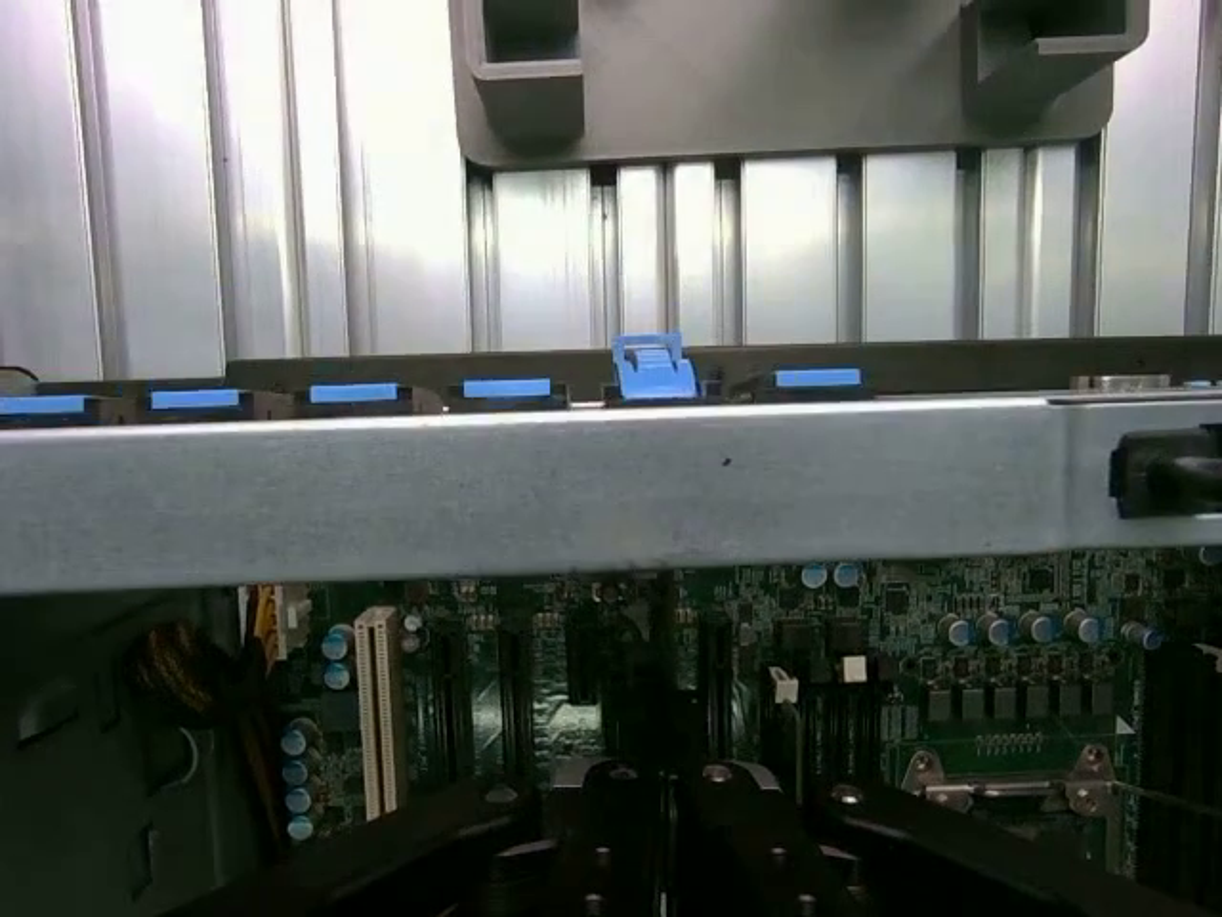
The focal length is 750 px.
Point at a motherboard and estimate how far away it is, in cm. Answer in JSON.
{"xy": [974, 682], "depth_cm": 23.6}
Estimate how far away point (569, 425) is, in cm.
7.7
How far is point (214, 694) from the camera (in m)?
0.166
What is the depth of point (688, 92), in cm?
23.2
